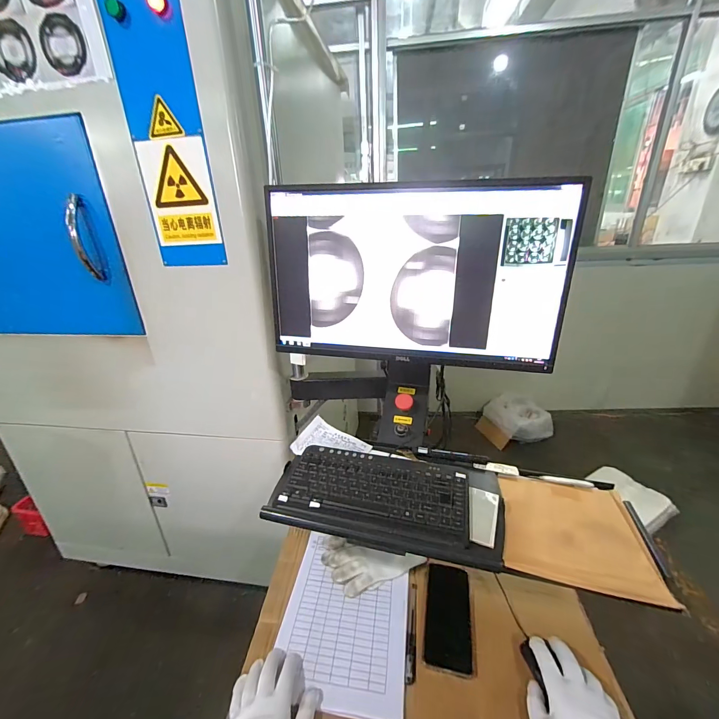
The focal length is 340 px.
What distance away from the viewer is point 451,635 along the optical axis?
55.6cm

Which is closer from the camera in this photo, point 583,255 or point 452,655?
point 452,655

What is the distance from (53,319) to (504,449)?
2243mm

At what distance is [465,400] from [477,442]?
0.26 meters

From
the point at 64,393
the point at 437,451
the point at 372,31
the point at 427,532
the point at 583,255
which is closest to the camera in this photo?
the point at 427,532

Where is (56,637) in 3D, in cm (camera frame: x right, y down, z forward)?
(-109.2, 100.2, 122.5)

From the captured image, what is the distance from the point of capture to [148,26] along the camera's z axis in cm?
58.8

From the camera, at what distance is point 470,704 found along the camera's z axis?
48.3 cm

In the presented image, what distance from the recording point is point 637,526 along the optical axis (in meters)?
0.53

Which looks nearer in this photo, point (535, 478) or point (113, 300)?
point (535, 478)

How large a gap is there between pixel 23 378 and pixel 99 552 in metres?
0.71

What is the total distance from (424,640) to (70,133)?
116.2cm

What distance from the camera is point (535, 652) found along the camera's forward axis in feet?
1.65

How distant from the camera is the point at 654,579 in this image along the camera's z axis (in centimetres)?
45.4

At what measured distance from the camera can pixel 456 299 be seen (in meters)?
0.62

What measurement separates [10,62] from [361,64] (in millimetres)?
1367

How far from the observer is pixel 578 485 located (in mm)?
608

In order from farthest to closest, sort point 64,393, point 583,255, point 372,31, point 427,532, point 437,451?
point 583,255 > point 372,31 > point 64,393 > point 437,451 > point 427,532

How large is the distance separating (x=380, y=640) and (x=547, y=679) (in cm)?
24.1

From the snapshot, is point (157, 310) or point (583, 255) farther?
point (583, 255)

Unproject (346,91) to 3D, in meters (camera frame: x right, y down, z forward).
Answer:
(-0.055, -1.114, 1.413)

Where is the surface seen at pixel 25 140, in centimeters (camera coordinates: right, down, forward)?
(-102.5, -67.2, 104.2)

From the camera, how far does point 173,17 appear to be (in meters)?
0.59
